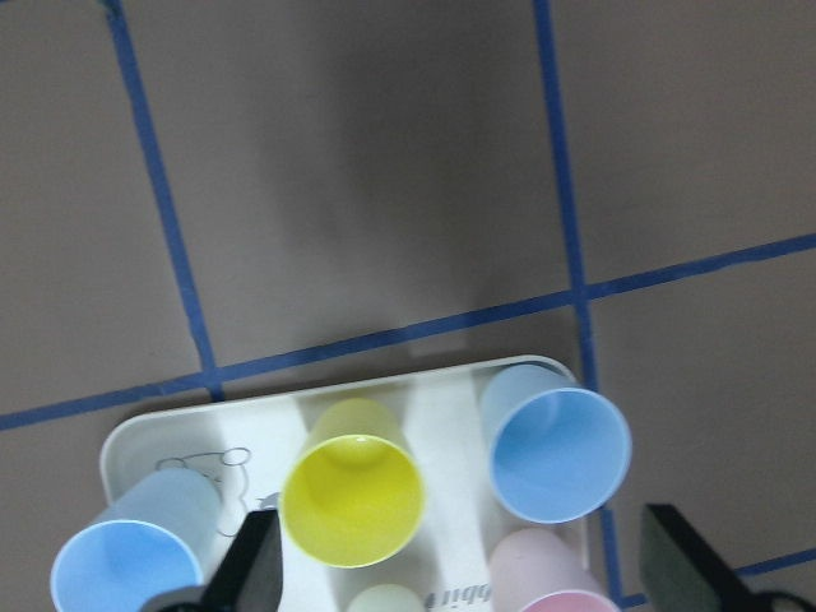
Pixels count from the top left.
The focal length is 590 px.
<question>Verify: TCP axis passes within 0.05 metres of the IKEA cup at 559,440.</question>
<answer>No</answer>
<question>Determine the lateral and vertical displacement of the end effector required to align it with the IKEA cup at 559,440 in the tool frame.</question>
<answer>0.077 metres right, 0.047 metres down</answer>
